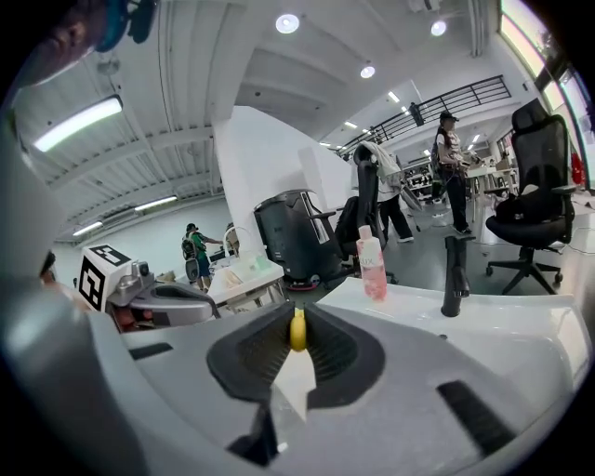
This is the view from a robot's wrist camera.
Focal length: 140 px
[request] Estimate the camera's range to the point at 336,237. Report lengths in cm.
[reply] 104 cm
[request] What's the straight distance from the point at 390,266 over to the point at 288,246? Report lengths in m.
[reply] 1.15 m
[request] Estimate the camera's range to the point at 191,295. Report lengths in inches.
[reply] 6 in
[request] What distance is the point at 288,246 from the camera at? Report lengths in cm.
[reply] 142 cm
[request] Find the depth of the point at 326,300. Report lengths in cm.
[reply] 43 cm
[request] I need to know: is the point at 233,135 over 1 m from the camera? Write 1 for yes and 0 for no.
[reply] 1
